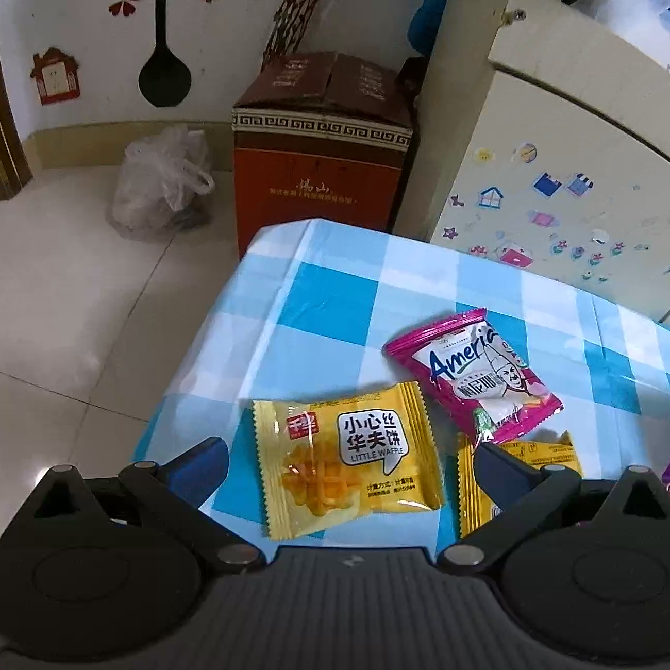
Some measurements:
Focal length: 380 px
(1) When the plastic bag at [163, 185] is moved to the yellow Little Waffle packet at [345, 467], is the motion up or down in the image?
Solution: down
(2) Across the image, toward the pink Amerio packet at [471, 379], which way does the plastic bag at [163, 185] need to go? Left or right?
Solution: right
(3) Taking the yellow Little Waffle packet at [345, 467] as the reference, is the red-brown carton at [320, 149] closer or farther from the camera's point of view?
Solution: farther
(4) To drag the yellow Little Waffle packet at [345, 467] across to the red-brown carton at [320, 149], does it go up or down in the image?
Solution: up
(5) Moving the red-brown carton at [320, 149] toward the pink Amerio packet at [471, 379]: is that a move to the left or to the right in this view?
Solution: right
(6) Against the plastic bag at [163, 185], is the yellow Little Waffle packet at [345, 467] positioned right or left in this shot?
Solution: right
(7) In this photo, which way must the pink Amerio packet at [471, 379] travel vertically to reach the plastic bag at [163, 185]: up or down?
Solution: up
